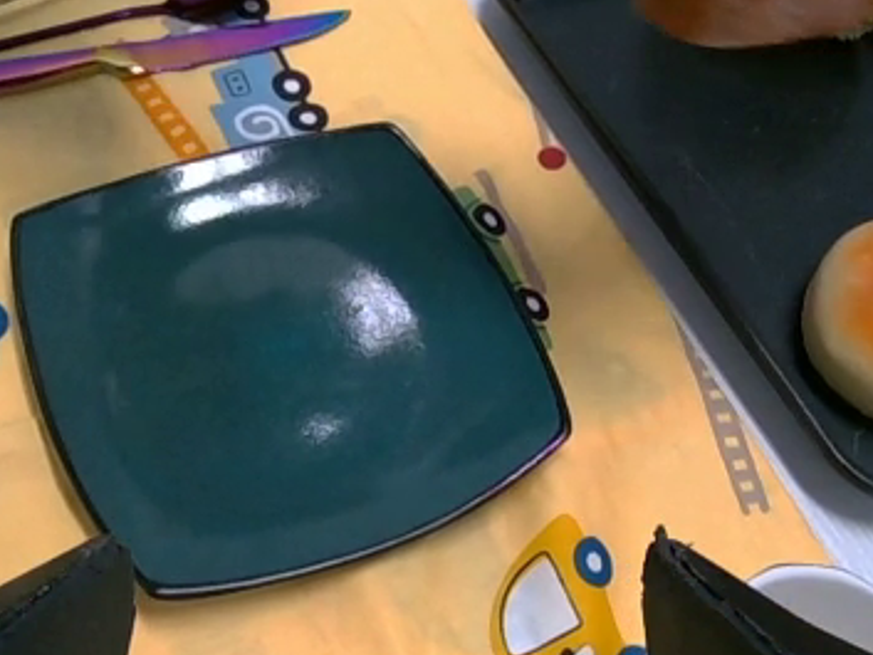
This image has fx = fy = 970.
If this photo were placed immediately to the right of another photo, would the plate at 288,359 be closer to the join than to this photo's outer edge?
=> yes
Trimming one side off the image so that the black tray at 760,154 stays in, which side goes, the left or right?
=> left
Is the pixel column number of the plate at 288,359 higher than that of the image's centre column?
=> no
